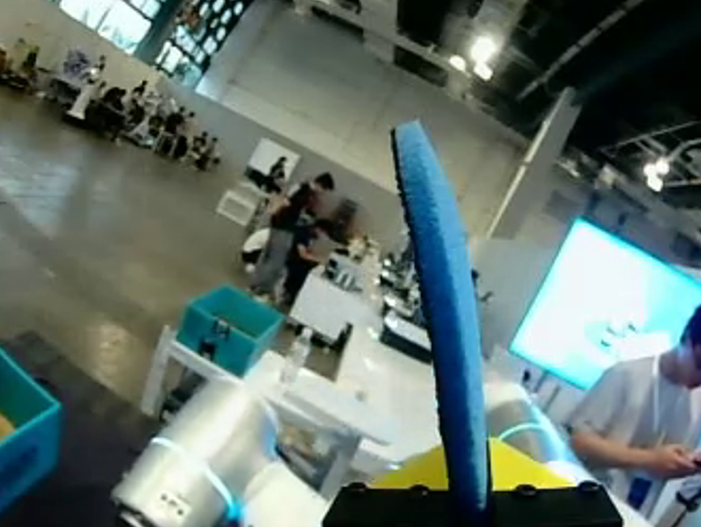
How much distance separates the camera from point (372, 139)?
25.891 feet

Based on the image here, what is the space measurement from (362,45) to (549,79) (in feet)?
12.095

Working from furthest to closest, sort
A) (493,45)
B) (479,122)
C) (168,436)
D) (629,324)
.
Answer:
(479,122)
(493,45)
(629,324)
(168,436)

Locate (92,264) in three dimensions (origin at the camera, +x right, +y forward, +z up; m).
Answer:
(-2.282, 3.448, -0.003)

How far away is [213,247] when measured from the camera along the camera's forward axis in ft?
18.505

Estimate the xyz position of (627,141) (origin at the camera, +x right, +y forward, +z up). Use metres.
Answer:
(4.311, 5.994, 2.025)

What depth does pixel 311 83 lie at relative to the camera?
8166 millimetres

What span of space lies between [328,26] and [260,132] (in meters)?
2.538

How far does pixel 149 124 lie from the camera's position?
767.1 cm

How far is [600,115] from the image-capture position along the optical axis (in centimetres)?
597.4

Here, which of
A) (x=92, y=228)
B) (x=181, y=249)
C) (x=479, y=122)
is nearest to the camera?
(x=92, y=228)

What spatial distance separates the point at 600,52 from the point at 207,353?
19.086 ft

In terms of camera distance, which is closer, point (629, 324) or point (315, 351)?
point (629, 324)

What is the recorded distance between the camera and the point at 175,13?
24.596 ft

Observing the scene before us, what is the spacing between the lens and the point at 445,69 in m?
7.402

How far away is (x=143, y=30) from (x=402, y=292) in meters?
6.973

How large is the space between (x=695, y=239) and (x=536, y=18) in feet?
15.709

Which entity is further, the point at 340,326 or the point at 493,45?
the point at 493,45

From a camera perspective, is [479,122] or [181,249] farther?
[479,122]

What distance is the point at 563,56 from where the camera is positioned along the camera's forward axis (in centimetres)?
536.5

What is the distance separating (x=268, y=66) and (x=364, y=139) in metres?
2.586

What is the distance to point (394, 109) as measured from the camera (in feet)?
25.725

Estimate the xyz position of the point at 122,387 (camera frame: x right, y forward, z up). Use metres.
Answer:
(-1.353, 2.278, -0.672)
